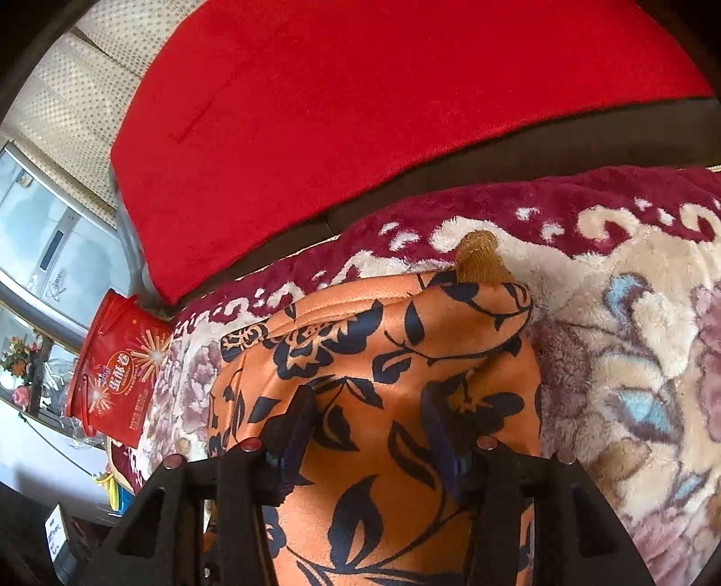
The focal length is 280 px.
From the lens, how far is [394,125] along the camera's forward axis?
8.62 inches

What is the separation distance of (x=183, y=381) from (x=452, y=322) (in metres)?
0.39

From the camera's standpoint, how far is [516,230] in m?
0.16

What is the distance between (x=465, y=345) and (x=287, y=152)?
0.987ft

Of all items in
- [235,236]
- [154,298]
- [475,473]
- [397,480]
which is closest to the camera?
[475,473]

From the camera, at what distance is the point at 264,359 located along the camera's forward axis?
15.1 centimetres

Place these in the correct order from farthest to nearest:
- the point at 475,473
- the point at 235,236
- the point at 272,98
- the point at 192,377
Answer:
1. the point at 235,236
2. the point at 192,377
3. the point at 272,98
4. the point at 475,473

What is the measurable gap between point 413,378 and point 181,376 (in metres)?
0.39

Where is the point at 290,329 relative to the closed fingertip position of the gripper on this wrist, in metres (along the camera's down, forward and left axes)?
(-0.029, 0.034, 0.046)

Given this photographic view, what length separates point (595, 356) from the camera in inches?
4.10

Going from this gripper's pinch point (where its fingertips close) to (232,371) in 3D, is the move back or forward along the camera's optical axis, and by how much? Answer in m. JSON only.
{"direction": "forward", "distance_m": 0.042}

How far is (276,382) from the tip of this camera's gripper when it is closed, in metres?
0.05

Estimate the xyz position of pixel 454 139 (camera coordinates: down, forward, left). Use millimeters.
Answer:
(-160, 202, -80)

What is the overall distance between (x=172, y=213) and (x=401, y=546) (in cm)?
58.3

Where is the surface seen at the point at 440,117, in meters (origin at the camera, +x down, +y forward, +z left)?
(-0.180, 0.196, -0.068)

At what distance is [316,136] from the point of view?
0.841ft

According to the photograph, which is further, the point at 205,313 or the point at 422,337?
the point at 205,313

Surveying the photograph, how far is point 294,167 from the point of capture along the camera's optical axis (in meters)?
0.29

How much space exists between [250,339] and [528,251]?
201 mm

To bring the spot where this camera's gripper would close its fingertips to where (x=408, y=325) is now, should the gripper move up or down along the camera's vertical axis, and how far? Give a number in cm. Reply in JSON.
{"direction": "up", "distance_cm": 3.3}

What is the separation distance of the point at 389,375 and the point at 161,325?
24.22 inches

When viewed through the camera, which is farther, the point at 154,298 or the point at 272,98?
the point at 154,298

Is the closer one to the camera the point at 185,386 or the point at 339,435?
the point at 339,435

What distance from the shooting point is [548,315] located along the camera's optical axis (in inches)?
5.17

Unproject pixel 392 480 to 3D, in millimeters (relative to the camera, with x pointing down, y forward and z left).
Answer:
(61, 91, -10)

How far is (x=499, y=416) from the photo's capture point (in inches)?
3.65

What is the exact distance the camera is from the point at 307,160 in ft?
0.90
